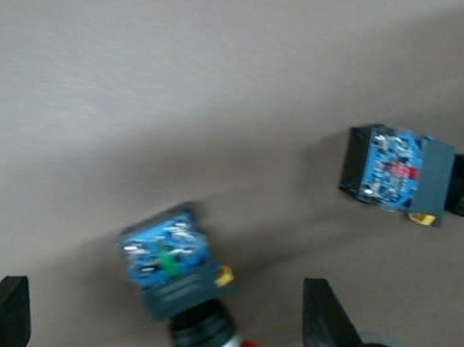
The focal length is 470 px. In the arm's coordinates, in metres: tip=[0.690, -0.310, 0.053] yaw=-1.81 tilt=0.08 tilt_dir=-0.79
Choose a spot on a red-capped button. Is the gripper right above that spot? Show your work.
Red-capped button: at (184, 296)
Going straight down, the gripper lands at: (169, 256)
Offset right in the picture ≈ 0.006 m
Offset up in the picture ≈ -0.017 m
Picture right, in the arm's axes = (cos(yaw), sin(yaw)) = (cos(-1.81), sin(-1.81)) = (-0.237, -0.972)
Picture up, in the arm's axes = (-sin(yaw), cos(yaw)) = (0.972, -0.237)
Move = offset right * picture right + offset up * picture up = 0.006 * (-0.237, -0.972) + (-0.017) * (0.972, -0.237) = (-0.018, -0.002) m
New position = tip + move = (0.690, -0.310) + (-0.018, -0.002) = (0.672, -0.312) m
Distance to move = sqrt((-0.018)^2 + (-0.002)^2) = 0.018 m
Lined up (within 0.02 m)? 0.018 < 0.02, so yes
